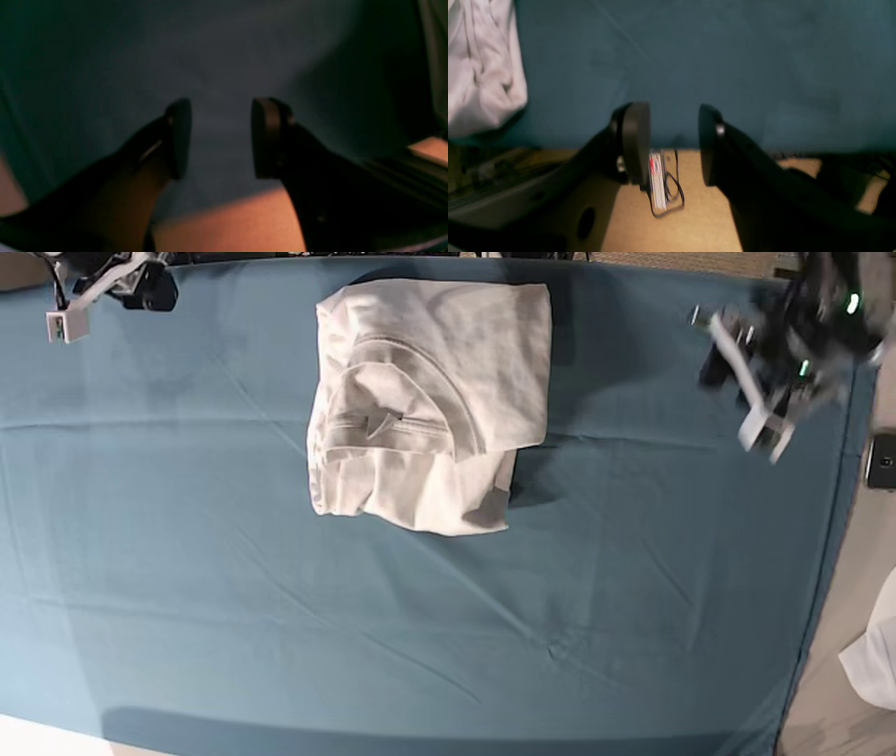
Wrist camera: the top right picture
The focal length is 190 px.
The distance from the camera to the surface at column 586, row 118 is 186 millimeters.
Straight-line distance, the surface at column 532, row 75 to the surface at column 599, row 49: 82 millimeters.
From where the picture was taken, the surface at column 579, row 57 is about 182 millimeters away.
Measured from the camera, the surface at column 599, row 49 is 176 millimeters away.
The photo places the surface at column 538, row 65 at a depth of 195 millimeters.
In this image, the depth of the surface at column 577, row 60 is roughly 183 millimeters.
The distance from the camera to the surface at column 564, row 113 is 193 millimeters.
